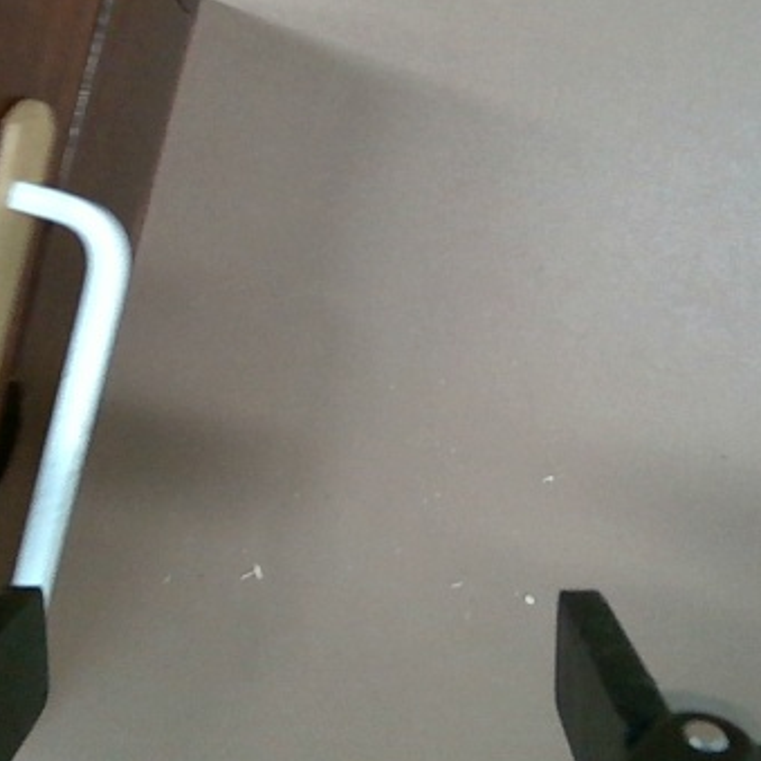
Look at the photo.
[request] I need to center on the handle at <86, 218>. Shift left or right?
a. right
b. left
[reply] b
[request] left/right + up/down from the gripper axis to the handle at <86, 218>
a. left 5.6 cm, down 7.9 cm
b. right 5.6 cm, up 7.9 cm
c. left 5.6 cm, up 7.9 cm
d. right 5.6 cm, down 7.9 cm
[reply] c
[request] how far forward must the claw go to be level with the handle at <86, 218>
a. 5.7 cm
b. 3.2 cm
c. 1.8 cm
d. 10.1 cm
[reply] a
